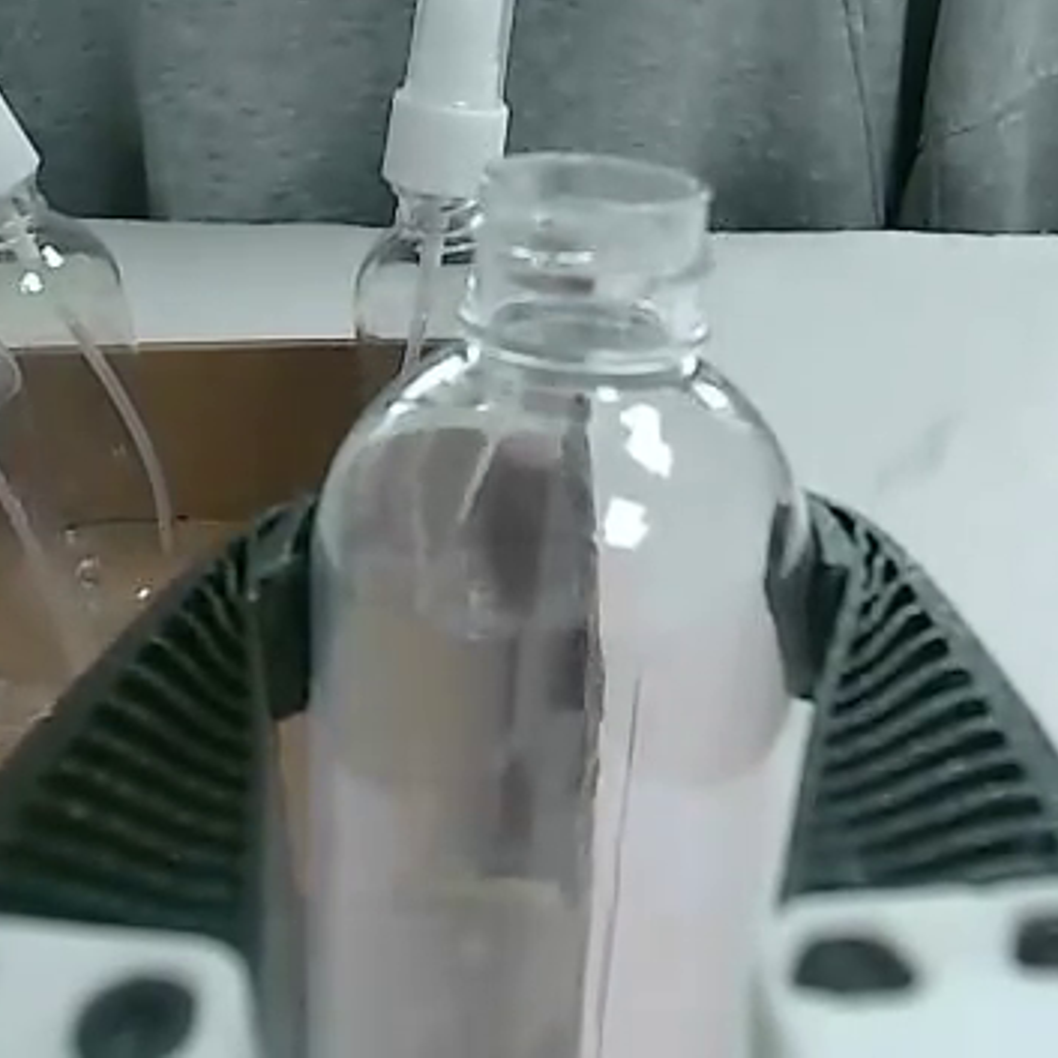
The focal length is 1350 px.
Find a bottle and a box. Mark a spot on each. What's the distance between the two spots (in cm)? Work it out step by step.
Bottle: pixel (561, 520), depth ≈ 11.6 cm
Box: pixel (247, 421), depth ≈ 34.5 cm
Gap in the image plane ≈ 8.8 cm
Depth gap = 34.5 - 11.6 = 22.9 cm
Distance = sqrt(gap in the image plane^2 + depth gap^2) = sqrt(8.8^2 + 22.9^2) = 24.5 cm
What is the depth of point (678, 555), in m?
0.118
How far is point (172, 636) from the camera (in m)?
0.109
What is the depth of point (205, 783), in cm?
9.4
